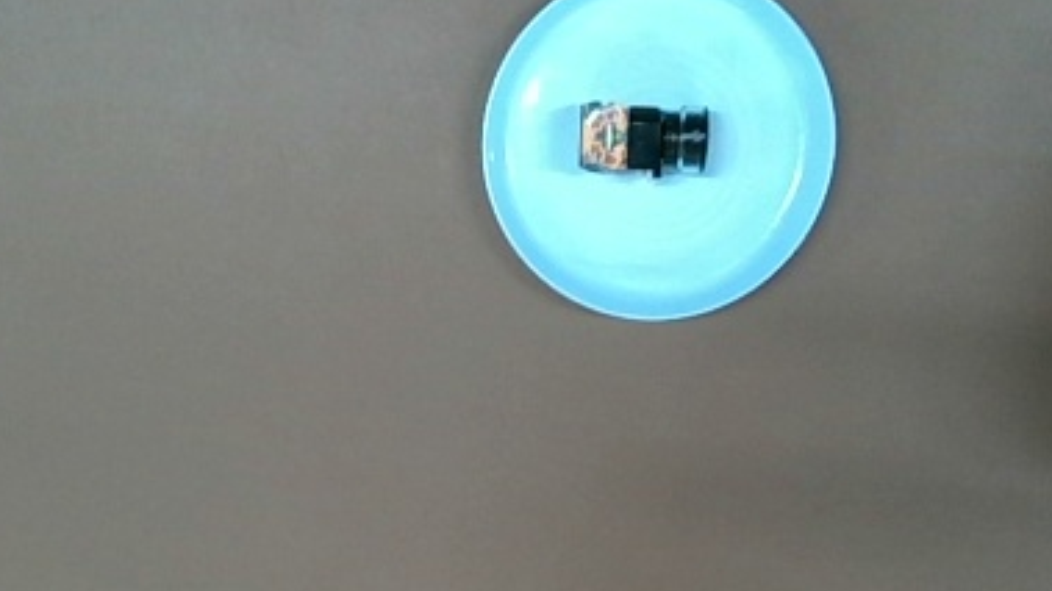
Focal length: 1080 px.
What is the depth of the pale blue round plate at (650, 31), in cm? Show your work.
Real size ≈ 18.5 cm
Edge pixels: (484, 141), (834, 141)
Apparent size = 834 − 484 = 350 px
Distance from the camera = focal length × real size / apparent size = 1080 × 18.5 / 350 = 57.1 cm
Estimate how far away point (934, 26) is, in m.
0.56
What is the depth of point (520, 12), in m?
0.58
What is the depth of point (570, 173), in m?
0.59
